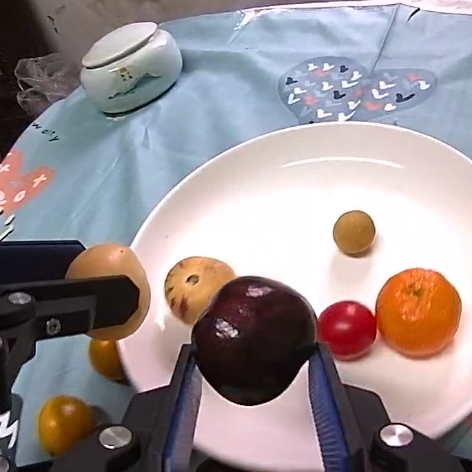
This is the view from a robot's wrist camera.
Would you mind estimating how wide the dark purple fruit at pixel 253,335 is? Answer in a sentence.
It's about 0.029 m across.
